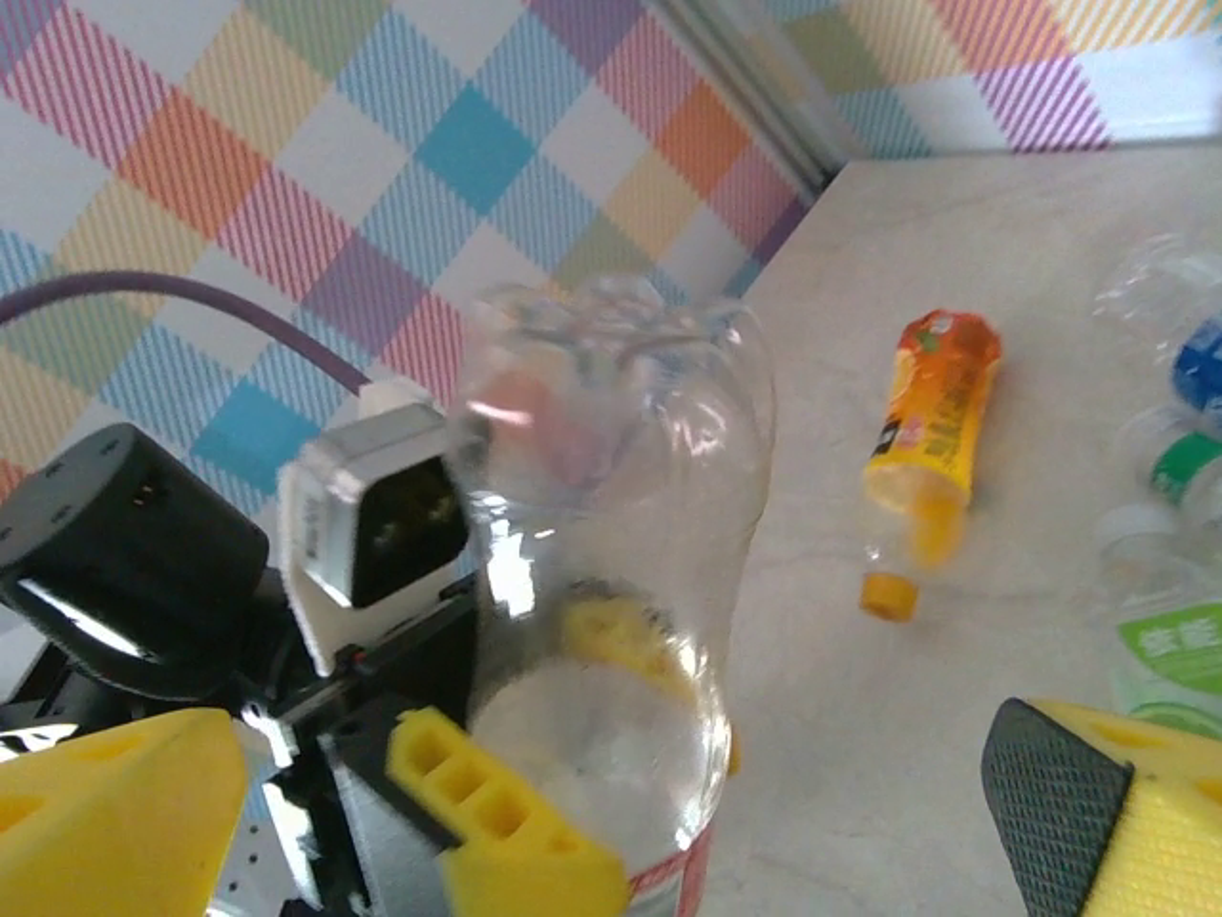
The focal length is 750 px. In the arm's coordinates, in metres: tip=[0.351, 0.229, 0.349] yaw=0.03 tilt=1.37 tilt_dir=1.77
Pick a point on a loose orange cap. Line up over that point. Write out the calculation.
Loose orange cap: pixel (884, 595)
Where the gripper would land: below the image
Gap right in the image ≈ -0.048 m
Gap up in the image ≈ 0.221 m
Image right, in the arm's axes = (cos(yaw), sin(yaw)) = (cos(0.03), sin(0.03)) = (1.000, 0.030)
Image up, in the arm's axes = (-sin(yaw), cos(yaw)) = (-0.030, 1.000)
Move = gap right · image right + gap up · image up = -0.048 · (1.000, 0.030) + 0.221 · (-0.030, 1.000) = (-0.055, 0.220) m
Target = tip + move = (0.351, 0.229) + (-0.055, 0.220) = (0.296, 0.449) m
Distance to move = √((-0.055)² + 0.220²) = 0.227 m
Lined up already (within 0.02 m)? 0.227 ≥ 0.02, so no
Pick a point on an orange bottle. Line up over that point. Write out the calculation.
Orange bottle: pixel (932, 411)
Where the gripper would land: below the image
Gap right in the image ≈ 0.021 m
Gap up in the image ≈ 0.313 m
Image right, in the arm's axes = (cos(yaw), sin(yaw)) = (cos(0.03), sin(0.03)) = (1.000, 0.030)
Image up, in the arm's axes = (-sin(yaw), cos(yaw)) = (-0.030, 1.000)
Move = gap right · image right + gap up · image up = 0.021 · (1.000, 0.030) + 0.313 · (-0.030, 1.000) = (0.012, 0.314) m
Target = tip + move = (0.351, 0.229) + (0.012, 0.314) = (0.363, 0.543) m
Distance to move = √(0.012² + 0.314²) = 0.314 m
Lined up already (within 0.02 m)? 0.314 ≥ 0.02, so no
